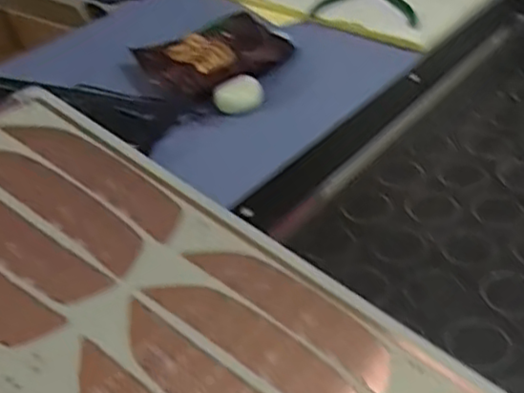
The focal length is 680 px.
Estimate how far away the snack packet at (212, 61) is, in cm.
74.7
